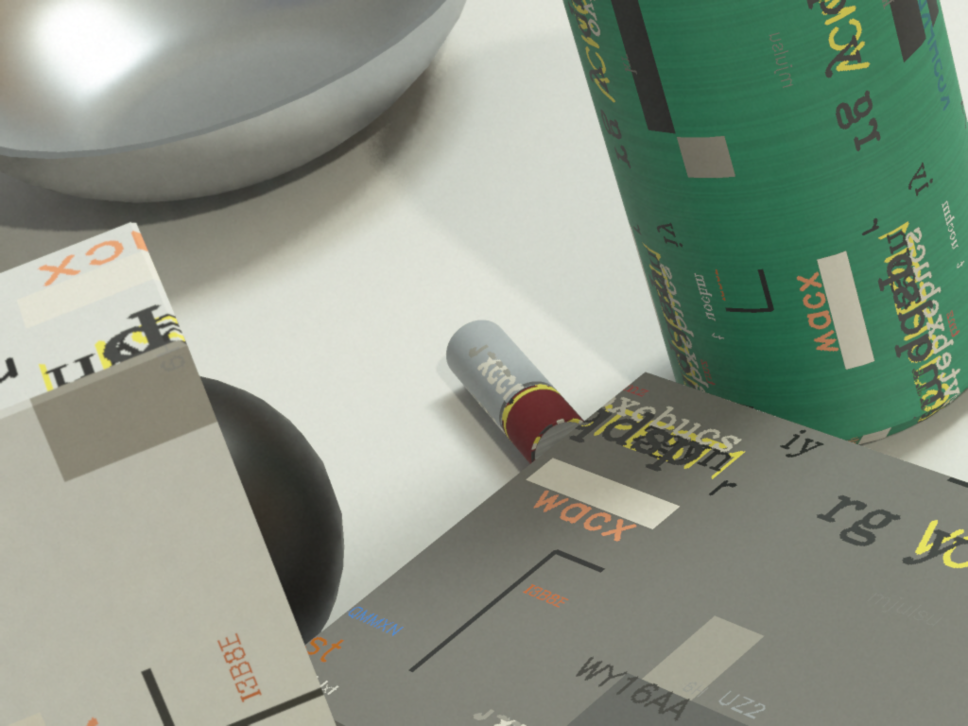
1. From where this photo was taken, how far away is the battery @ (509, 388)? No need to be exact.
approx. 695mm
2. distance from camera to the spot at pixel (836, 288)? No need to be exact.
approx. 642mm
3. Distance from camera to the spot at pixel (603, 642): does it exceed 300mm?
yes
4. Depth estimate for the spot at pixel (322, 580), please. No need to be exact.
approx. 632mm
